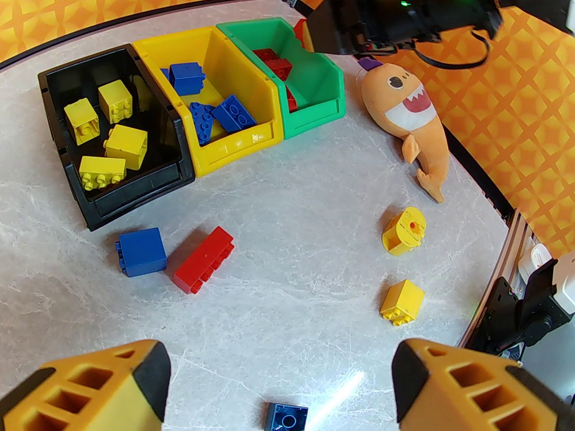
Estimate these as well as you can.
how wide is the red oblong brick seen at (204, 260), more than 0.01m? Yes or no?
yes
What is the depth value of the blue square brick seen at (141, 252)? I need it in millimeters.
Close to 272mm.
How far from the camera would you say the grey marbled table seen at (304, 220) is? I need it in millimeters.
I'd estimate 381mm.
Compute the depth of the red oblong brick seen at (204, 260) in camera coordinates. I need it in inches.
It's roughly 11.3in from the lens.
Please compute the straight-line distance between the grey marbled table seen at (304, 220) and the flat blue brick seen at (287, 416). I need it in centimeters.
The distance is about 21.6cm.
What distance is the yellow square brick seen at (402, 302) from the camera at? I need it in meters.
About 0.327m from the camera.
